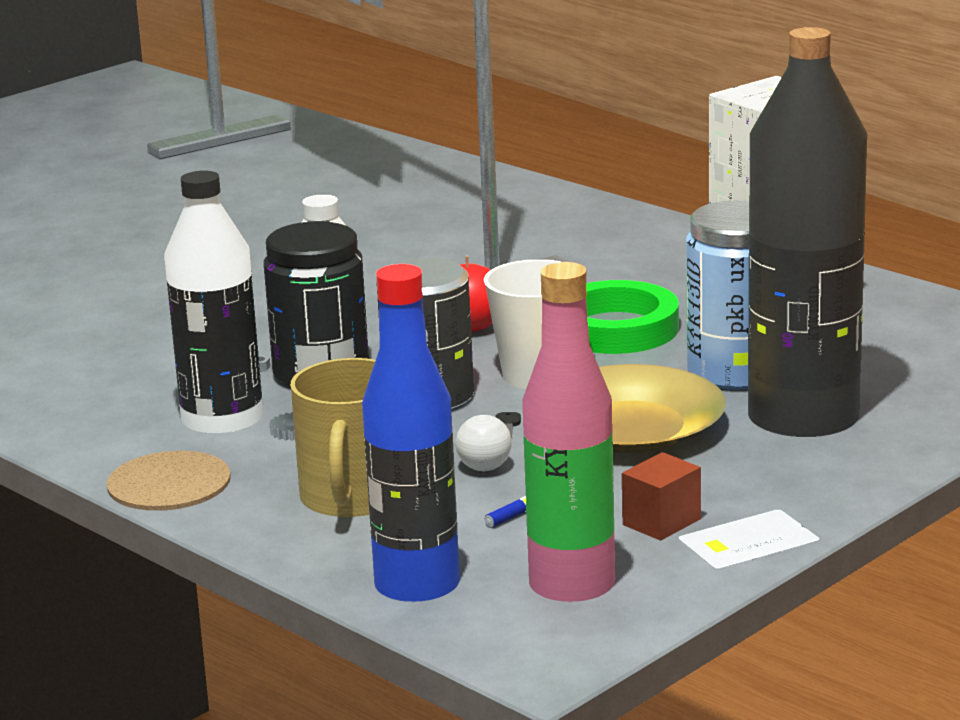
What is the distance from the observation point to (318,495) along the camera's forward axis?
5.589ft

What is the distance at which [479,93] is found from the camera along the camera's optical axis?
201.9cm

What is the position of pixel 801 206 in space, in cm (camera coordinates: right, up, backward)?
(23.9, 11.4, -171.8)

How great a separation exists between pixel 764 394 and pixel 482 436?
0.754 ft

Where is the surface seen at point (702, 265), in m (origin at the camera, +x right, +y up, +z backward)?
(0.178, 0.076, -1.844)

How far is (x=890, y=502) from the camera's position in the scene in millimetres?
1688

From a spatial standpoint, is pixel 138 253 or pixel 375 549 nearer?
pixel 375 549

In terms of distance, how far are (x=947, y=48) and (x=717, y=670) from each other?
6.358ft

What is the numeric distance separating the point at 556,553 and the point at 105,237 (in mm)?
860

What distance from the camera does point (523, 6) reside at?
5.817m

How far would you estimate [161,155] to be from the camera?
2.480 meters

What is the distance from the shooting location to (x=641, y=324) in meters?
1.951

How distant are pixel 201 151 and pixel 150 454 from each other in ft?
2.498

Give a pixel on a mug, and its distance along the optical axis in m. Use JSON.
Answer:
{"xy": [332, 436], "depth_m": 1.650}

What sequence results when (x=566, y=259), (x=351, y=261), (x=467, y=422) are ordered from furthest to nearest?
(x=566, y=259) > (x=351, y=261) > (x=467, y=422)

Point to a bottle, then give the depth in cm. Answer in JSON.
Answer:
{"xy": [212, 313], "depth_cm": 180.3}

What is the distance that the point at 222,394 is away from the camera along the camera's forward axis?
72.10 inches

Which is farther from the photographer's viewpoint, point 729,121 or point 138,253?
point 138,253

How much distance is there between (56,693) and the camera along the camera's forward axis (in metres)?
3.016
